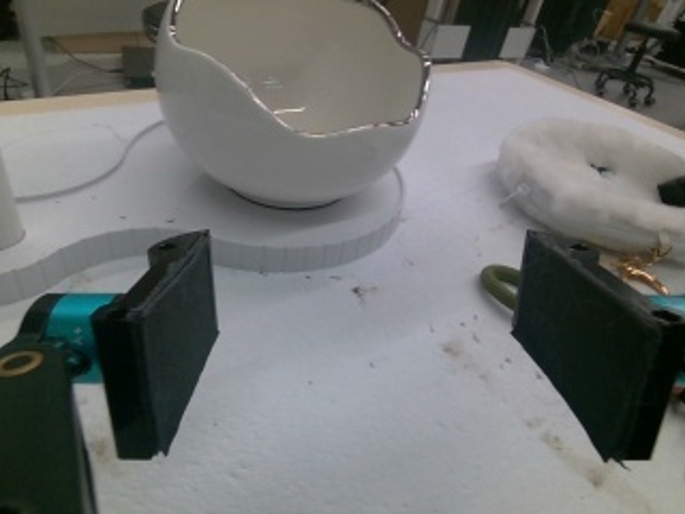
**Question:** Find a bowl. Give the pixel, then the depth in cm.
**Answer:** (x=294, y=101), 28.3 centimeters

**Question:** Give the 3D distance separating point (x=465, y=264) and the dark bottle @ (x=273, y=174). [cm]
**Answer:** Dark bottle not found.

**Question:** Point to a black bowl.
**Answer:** Not visible.

**Question:** depth of point (x=390, y=330)
[cm]
**Answer:** Around 21.1 centimeters.

**Question:** Estimate depth: point (x=215, y=165). [cm]
**Answer:** Around 21.7 centimeters.

